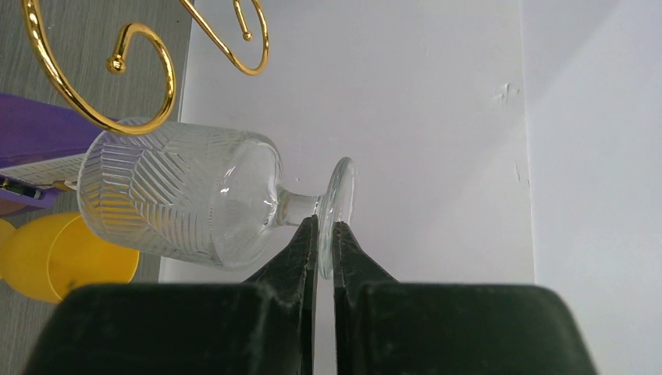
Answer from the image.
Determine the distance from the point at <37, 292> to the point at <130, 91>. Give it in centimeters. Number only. 35.2
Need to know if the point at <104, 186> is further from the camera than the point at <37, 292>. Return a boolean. False
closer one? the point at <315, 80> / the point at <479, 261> point at <479, 261>
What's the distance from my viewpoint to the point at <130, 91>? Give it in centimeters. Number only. 52.2
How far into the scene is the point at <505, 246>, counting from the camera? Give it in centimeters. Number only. 46.9
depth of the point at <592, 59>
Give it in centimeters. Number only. 48.0
